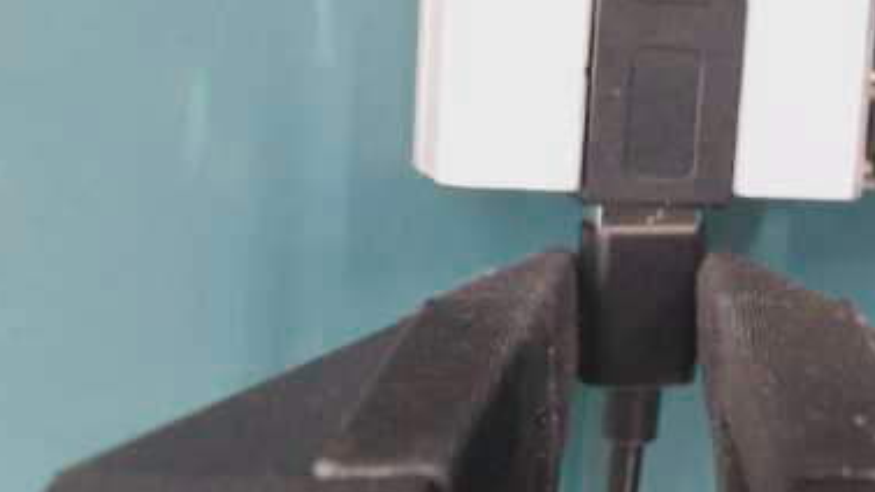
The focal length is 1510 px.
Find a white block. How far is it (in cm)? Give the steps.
Position in the image: (504, 3)
Edges: (419, 57), (586, 68)
Size in the image = √((586 - 419)² + (68 - 57)²) = 167 px
Real size ≈ 1.8 cm
Distance = focal length × real size / size in the image = 1510 × 1.8 / 167 = 16.3 cm
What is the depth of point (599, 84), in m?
0.161
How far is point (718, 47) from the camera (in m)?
0.162
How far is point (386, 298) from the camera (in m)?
0.169
